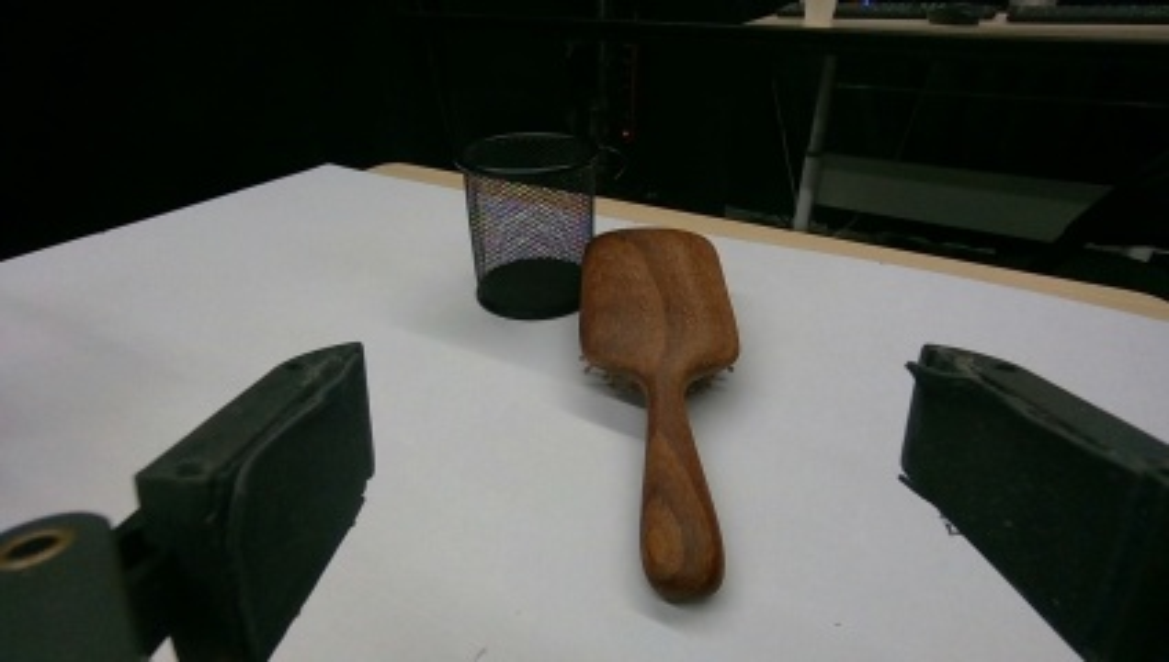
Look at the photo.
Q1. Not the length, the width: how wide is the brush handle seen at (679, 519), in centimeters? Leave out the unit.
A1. 2.4

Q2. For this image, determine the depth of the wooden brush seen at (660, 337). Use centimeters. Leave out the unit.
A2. 29.4

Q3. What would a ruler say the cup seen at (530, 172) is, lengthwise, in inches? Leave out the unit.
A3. 5.0

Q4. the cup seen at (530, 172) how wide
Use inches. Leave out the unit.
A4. 3.0

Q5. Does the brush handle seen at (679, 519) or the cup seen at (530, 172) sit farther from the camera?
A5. cup

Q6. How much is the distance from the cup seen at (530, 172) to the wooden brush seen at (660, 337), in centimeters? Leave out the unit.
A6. 12.0

